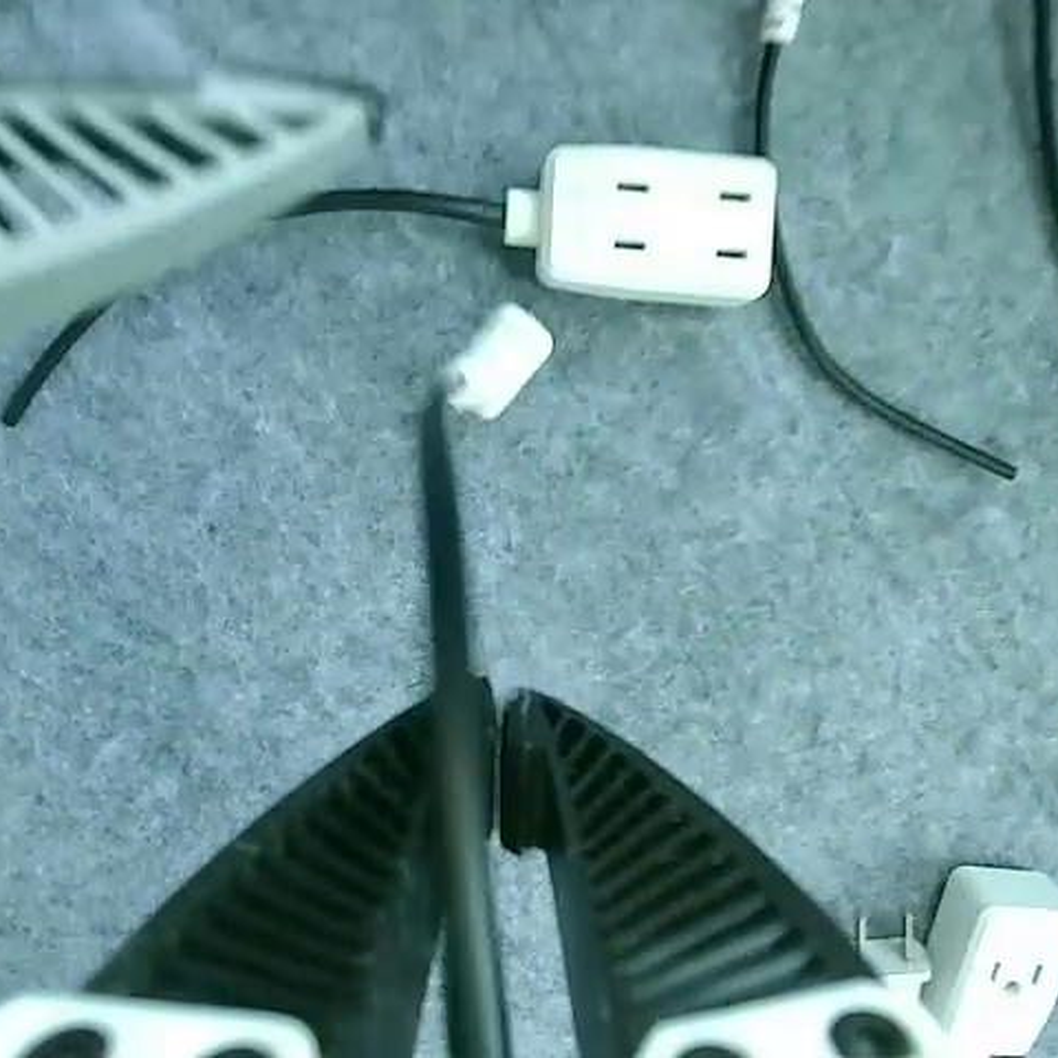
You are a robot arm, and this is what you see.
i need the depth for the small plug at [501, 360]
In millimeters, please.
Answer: Approximately 217 mm
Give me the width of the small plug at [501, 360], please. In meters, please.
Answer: Approximately 0.015 m
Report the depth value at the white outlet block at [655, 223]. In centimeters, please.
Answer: Approximately 20.7 cm
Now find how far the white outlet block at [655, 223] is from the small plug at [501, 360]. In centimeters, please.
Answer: Approximately 4.4 cm
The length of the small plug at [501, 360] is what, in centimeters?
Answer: Approximately 2.7 cm
